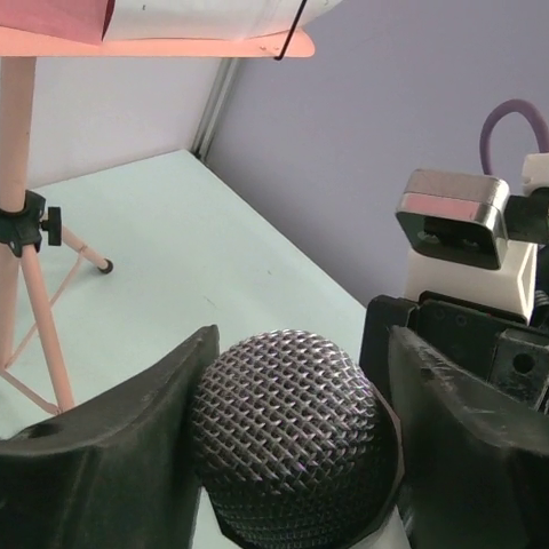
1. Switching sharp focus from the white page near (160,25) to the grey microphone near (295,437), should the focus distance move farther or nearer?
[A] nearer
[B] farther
[A]
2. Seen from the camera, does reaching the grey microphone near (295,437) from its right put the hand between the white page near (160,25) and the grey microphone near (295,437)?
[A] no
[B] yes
[A]
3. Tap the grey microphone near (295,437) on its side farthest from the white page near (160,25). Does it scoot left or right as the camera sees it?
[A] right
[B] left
[B]
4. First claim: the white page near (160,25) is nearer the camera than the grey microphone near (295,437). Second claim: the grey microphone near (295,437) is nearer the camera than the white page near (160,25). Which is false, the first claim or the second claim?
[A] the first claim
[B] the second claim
[A]
